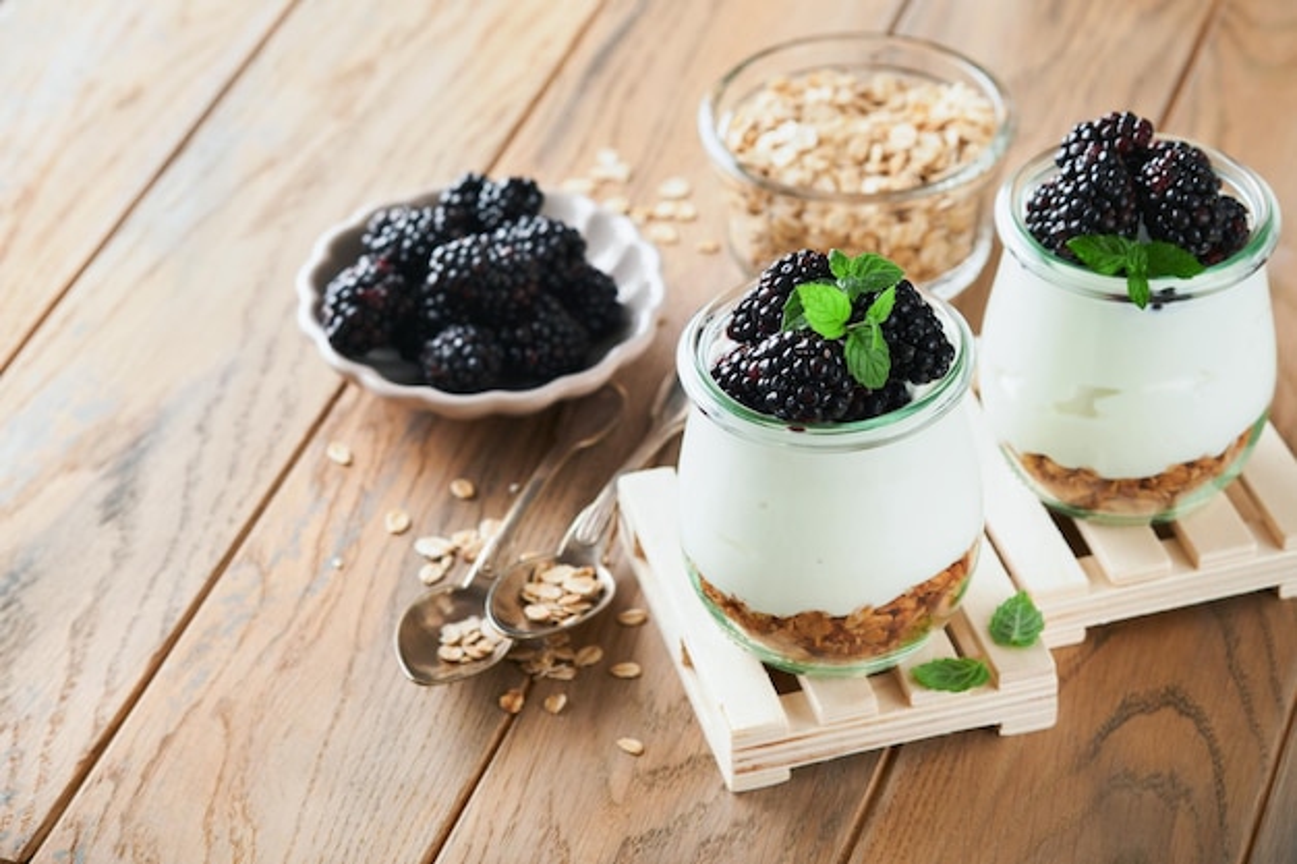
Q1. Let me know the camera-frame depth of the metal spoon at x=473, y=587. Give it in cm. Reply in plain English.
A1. I'd say 75.1 cm.

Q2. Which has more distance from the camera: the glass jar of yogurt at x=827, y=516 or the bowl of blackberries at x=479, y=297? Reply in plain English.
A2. The bowl of blackberries sits farther back.

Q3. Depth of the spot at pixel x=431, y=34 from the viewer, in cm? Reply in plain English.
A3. The depth is 97.3 cm.

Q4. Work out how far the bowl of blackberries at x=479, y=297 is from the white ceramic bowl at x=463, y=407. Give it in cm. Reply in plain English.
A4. 3.4 cm or so.

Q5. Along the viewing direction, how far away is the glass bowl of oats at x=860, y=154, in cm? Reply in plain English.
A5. The glass bowl of oats at x=860, y=154 sits about 83.8 cm away.

